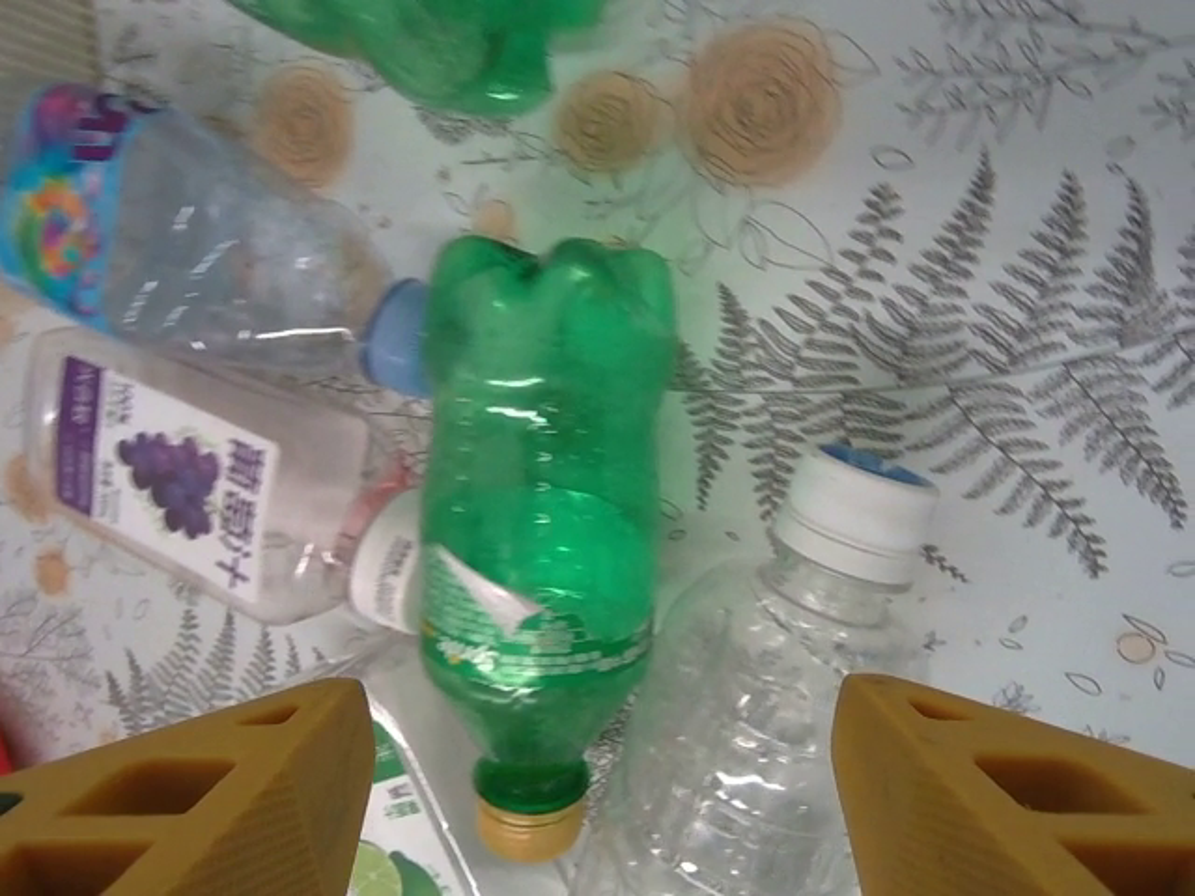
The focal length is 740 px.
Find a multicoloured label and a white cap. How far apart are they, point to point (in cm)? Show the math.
Multicoloured label: pixel (60, 206), depth ≈ 20.9 cm
White cap: pixel (852, 518), depth ≈ 14.8 cm
Gap across the image ≈ 22.2 cm
Depth gap = 20.9 - 14.8 = 6.1 cm
Total distance = √(gap across the image² + depth gap²) = √(22.2² + 6.1²) = 23.0 cm
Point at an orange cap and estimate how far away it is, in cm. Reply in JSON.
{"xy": [531, 831], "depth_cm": 19.1}
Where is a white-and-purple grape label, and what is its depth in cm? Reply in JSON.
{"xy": [187, 476], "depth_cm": 22.3}
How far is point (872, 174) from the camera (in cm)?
17.8
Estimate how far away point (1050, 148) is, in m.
0.164
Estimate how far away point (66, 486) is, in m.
0.242
